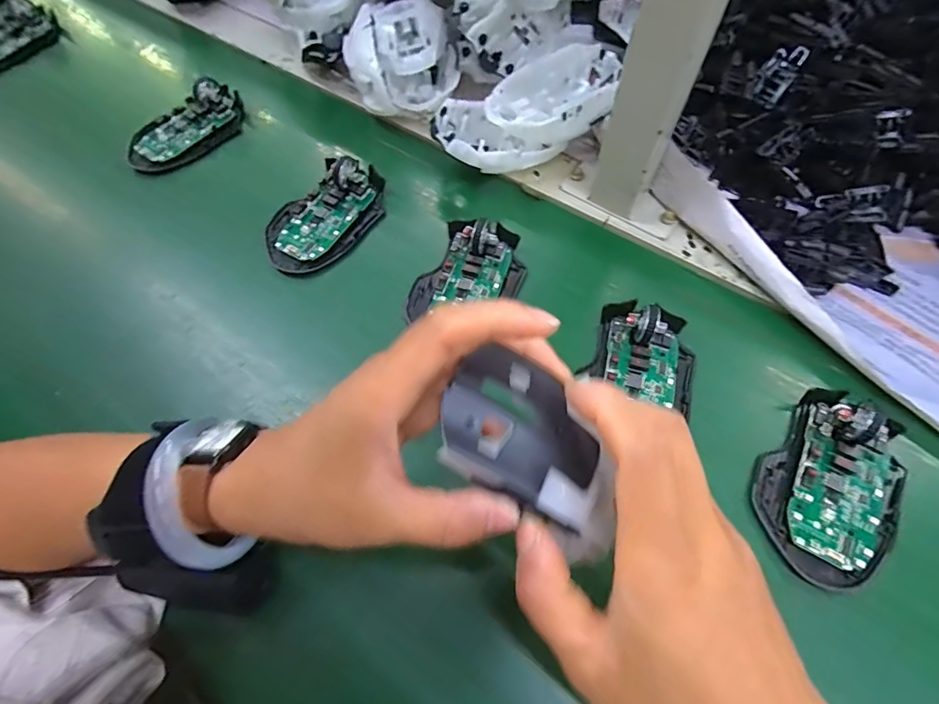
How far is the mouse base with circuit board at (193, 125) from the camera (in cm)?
40.2
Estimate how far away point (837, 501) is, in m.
0.238
